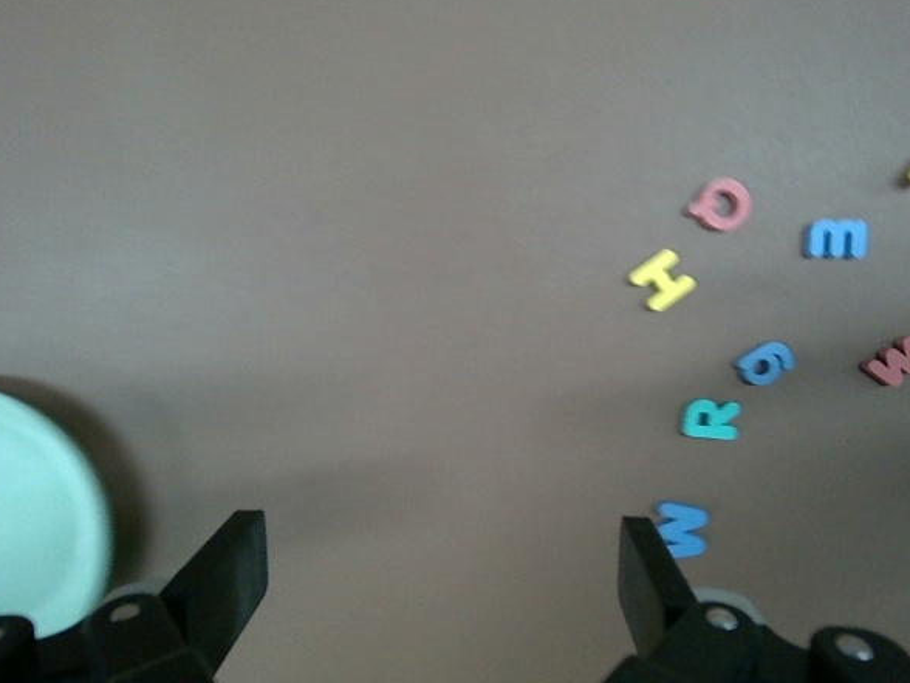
- Compute the distance along the gripper's forward axis from the finger tips to the mint green plate at (45, 504). Give it in mm. No need to be exact. Don't use digits.
- two hundred eighteen millimetres
- Tell me if the mint green plate at (45, 504) is further right than the fingers.
- nope
